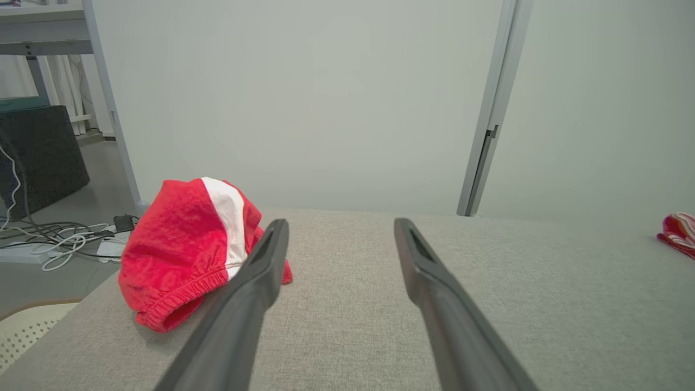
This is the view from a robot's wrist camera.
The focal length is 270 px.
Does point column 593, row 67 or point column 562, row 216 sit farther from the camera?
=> Point column 562, row 216
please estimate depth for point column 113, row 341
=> 23.4cm
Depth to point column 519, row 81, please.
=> 66.1cm
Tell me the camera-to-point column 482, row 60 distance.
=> 64.1cm
